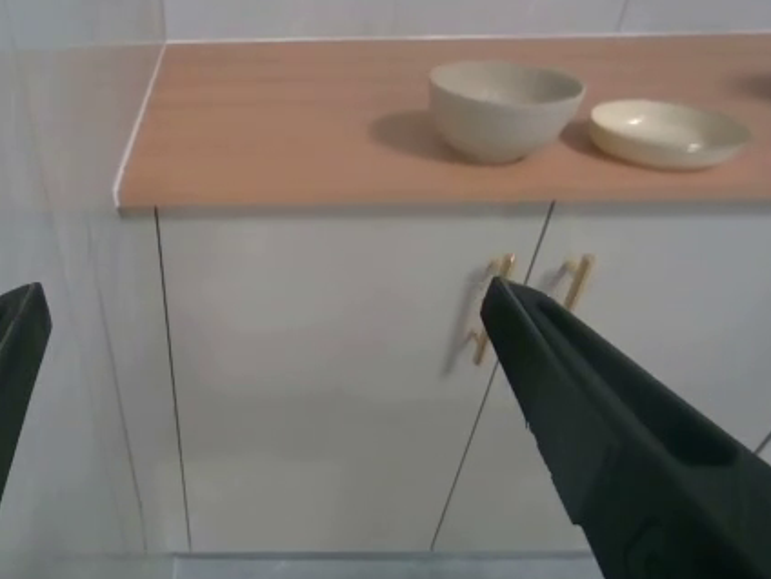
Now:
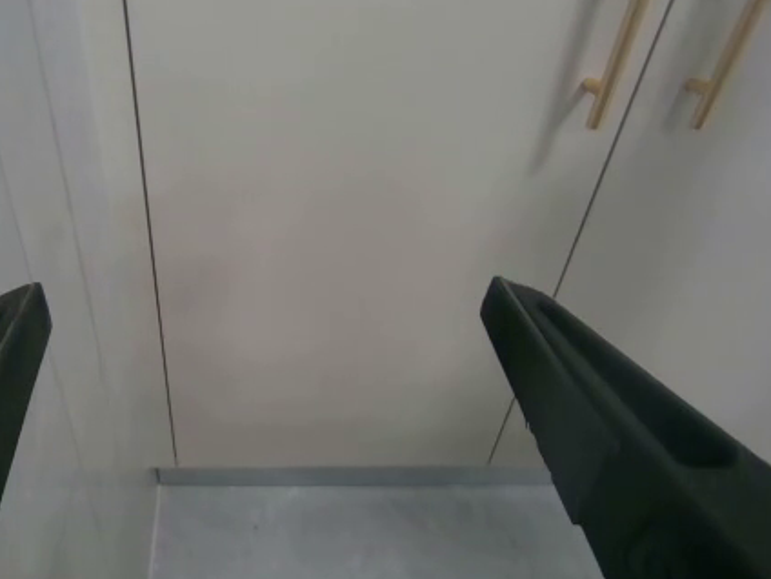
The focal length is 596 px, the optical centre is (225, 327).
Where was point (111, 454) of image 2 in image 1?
[146, 566]
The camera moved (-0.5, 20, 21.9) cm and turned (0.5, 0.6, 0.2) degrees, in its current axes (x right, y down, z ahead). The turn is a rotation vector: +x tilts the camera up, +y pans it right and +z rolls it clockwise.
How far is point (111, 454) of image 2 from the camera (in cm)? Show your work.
In image 1: (146, 566)
Lens distortion: small
Corrected for the turn = (146, 566) rotated by (-0.5, -0.6, -0.2) degrees = (140, 573)
Disparity in y = 573 − 454 = 119 px
Pixels from centre = 573 − 327 = 246 px
Depth = (focal length × move down − pixels from centre × move ahead) ÷ disparity = (596 × 20 − 246 × 21.9) ÷ 119 = (11920 − 5387.4) ÷ 119 = 6532.6 ÷ 119 = 54.9 cm
